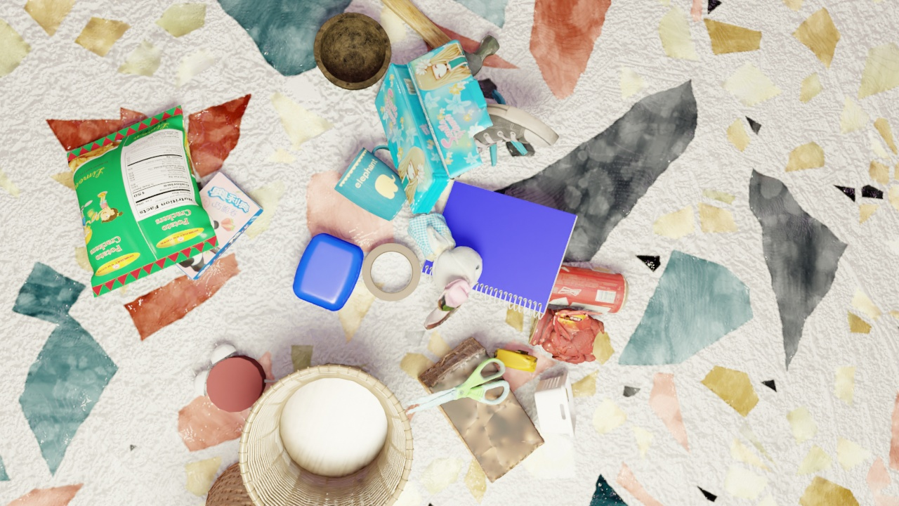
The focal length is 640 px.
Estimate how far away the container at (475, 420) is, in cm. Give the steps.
Endpoints: (444, 355), (520, 462)
True size ≈ 20.5 cm
Size in the image = sqrt((520 - 444)^2 + (462 - 355)^2) = 131 px
Depth = focal length * true size / size in the image = 640 * 20.5 / 131 = 100.2 cm
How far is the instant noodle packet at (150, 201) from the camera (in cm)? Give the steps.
Endpoints: (117, 130), (156, 271)
True size ≈ 21.8 cm
Size in the image = sqrt((156 - 117)^2 + (271 - 130)^2) = 146 px
Depth = focal length * true size / size in the image = 640 * 21.8 / 146 = 95.6 cm
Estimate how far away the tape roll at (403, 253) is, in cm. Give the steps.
Endpoints: (361, 272), (420, 272)
True size ≈ 9.6 cm
Size in the image = 420 - 361 = 59 px
Depth = focal length * true size / size in the image = 640 * 9.6 / 59 = 104.1 cm
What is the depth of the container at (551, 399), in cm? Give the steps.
Endpoints: (563, 369), (569, 436)
True size ≈ 10.8 cm
Size in the image = sqrt((569 - 563)^2 + (436 - 369)^2) = 67 px
Depth = focal length * true size / size in the image = 640 * 10.8 / 67 = 103.2 cm
